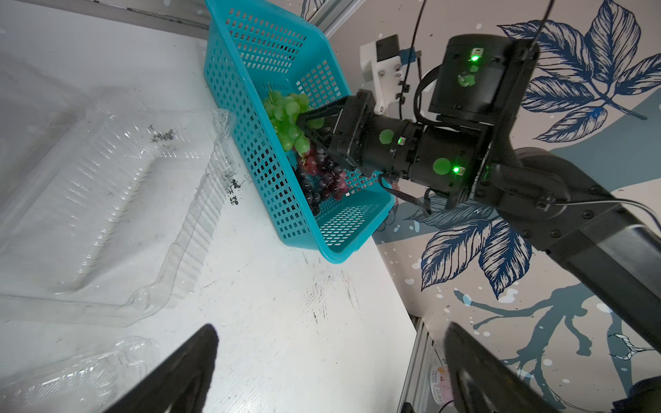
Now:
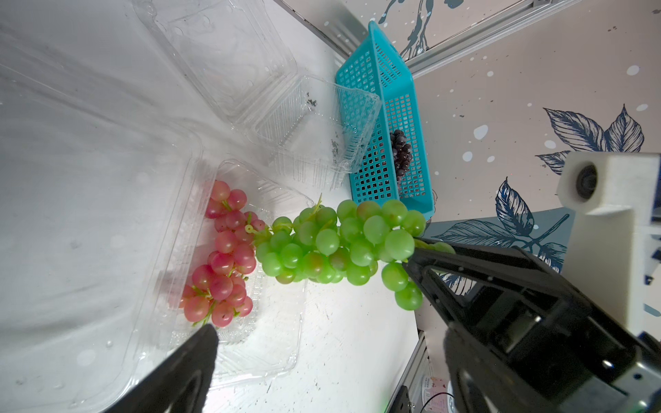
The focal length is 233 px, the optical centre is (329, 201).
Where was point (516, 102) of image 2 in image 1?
[461, 28]
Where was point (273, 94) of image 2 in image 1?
[63, 164]
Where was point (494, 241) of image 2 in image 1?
[473, 211]
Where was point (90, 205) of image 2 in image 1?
out of view
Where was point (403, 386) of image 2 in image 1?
[406, 403]
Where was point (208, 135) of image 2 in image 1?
out of view
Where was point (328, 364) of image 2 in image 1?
out of view
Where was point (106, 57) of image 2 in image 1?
out of view
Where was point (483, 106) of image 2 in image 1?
[422, 45]
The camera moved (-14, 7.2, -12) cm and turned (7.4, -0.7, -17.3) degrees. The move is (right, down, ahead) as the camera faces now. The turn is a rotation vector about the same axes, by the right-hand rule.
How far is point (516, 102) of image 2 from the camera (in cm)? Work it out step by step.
In image 1: (461, 28)
Lens distortion: small, but non-square pixels can throw off triangulation
Estimated depth ≈ 54.1 cm
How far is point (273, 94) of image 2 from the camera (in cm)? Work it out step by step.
In image 1: (63, 164)
Lens distortion: small
Corrected for the turn = (63, 164) rotated by (-7.4, 0.7, 17.3) degrees = (95, 121)
Shift in x = 95 - 273 = -178 px
Pixels from centre = 95 - 329 = -234 px
Depth = (focal length * move right - pixels from centre * move ahead) / shift = (233 * (-14) - (-234) * (-12)) / (-178) = (-3262 - 2808) / (-178) = -6070 / (-178) = 34.1 cm
